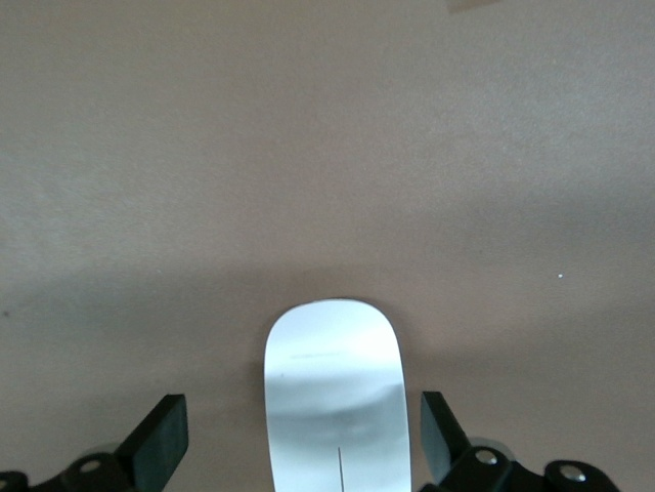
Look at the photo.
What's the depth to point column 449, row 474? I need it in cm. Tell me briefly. That's 9.6 cm.
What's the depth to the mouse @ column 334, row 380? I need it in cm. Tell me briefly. That's 16.8 cm.
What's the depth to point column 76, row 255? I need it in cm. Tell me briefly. That's 17.4 cm.
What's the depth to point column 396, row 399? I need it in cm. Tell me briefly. That's 16.9 cm.
